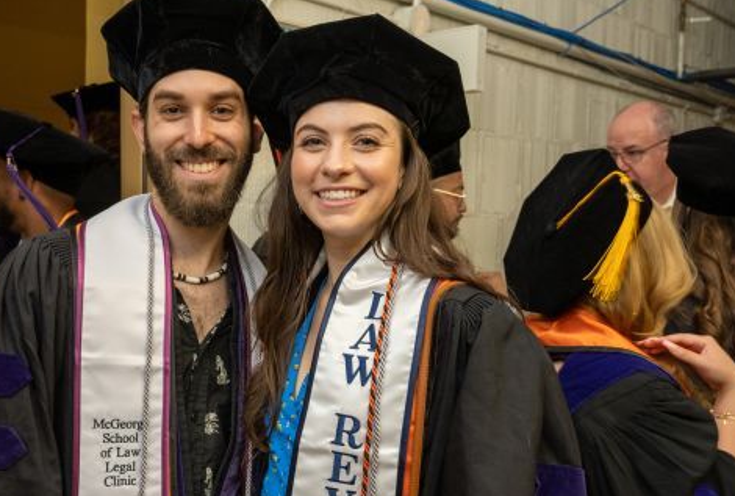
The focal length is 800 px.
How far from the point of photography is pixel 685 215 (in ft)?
6.94

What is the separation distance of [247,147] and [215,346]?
0.42 m

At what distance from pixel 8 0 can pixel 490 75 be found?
3610mm

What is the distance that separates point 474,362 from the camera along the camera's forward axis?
3.92 ft

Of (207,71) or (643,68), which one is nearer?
(207,71)

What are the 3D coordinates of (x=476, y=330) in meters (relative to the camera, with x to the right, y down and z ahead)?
(0.16, 0.13, 1.25)

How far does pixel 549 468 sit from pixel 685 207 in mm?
1135

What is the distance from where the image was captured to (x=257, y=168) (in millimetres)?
2970

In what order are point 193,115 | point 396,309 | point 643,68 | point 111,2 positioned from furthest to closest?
point 643,68, point 111,2, point 193,115, point 396,309

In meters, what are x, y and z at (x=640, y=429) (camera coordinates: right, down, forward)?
(0.45, 0.30, 1.38)

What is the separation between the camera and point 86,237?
1467 mm

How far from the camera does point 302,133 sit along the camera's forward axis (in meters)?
1.42

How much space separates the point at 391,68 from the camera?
4.63 ft

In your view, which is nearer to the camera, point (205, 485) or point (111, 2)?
point (205, 485)

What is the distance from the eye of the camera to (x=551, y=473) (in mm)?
1206

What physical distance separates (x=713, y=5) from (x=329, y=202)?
6.08 m

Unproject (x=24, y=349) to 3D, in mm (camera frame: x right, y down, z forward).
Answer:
(-585, 172, 1306)

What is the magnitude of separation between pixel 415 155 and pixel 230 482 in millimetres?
674

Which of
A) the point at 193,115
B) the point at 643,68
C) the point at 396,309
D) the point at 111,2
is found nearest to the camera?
the point at 396,309

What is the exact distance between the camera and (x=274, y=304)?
1526mm

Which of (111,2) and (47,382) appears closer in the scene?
(47,382)

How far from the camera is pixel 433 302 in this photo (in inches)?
51.1

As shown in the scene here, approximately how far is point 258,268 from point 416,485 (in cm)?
64
